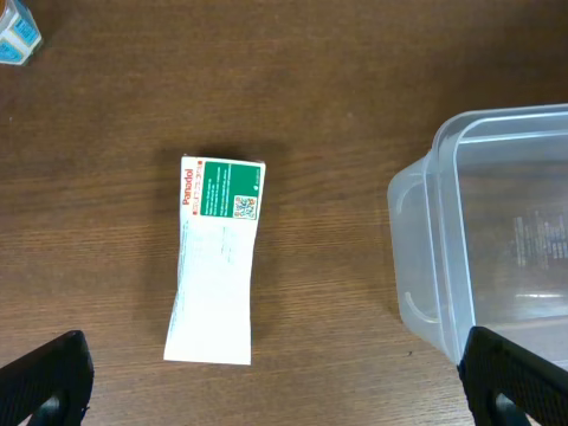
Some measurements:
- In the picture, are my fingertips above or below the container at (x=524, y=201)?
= below
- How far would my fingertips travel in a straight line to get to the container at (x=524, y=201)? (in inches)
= 10.1
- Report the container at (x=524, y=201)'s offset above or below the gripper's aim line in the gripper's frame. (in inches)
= 1.6 down
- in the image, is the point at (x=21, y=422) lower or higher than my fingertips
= lower
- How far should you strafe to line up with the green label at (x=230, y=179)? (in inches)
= 1.2 to the left
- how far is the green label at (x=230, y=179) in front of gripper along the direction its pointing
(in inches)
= 5.8
